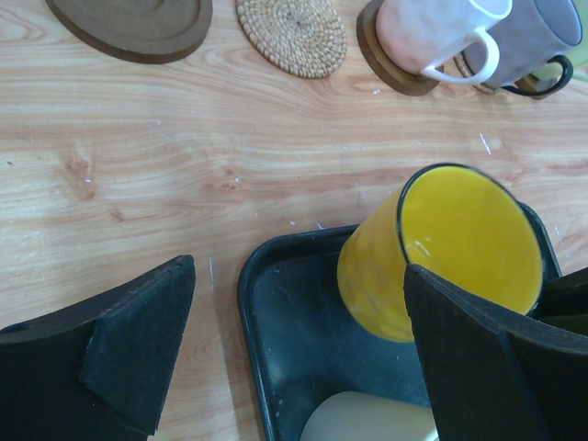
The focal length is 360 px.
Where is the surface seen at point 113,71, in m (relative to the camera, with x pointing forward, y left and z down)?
(0.234, 0.123, -0.100)

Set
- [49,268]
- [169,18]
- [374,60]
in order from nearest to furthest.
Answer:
[49,268] → [169,18] → [374,60]

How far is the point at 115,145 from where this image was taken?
0.729ft

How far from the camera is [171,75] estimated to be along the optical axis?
0.252 metres

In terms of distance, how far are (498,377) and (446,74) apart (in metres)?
0.324

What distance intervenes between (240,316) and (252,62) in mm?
198

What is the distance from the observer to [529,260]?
0.621 ft

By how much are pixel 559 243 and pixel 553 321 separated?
12.61 inches

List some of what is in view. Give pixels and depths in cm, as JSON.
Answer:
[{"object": "bare woven tan coaster", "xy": [292, 34], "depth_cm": 30.7}, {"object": "pink cup", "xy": [423, 32], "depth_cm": 31.2}, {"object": "bare dark coaster", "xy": [133, 23], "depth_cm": 24.0}, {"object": "yellow cup", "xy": [441, 248], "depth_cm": 23.0}, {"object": "black tray", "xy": [267, 358], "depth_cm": 23.1}]

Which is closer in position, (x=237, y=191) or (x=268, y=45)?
(x=237, y=191)

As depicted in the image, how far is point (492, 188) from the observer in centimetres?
20.0

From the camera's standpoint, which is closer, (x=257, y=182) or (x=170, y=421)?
(x=170, y=421)

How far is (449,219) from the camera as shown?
0.223 metres

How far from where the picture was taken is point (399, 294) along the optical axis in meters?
0.177

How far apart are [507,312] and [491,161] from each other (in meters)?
0.365

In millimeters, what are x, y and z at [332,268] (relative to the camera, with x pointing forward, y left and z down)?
(270, -24, 34)

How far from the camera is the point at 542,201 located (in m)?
0.433

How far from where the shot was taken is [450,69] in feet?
1.360
